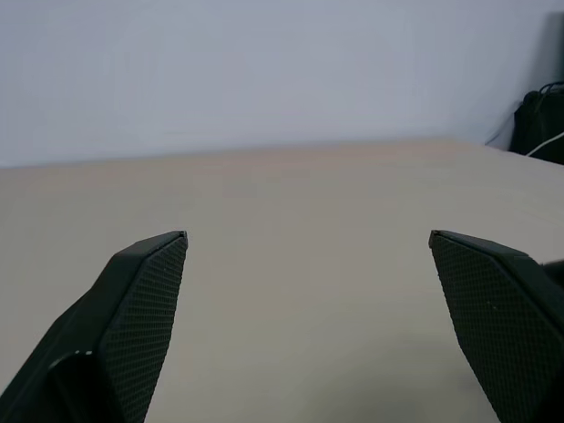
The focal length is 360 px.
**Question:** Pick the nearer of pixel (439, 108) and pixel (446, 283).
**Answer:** Measured from the camera, the closer of pixel (439, 108) and pixel (446, 283) is pixel (446, 283).

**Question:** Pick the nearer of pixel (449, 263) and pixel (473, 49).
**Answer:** Of the two, pixel (449, 263) and pixel (473, 49), the one nearest the camera is pixel (449, 263).

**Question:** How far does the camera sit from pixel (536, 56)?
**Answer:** In camera coordinates, pixel (536, 56) has a depth of 856 millimetres.

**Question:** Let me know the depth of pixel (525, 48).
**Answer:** The image puts pixel (525, 48) at a depth of 842 millimetres.

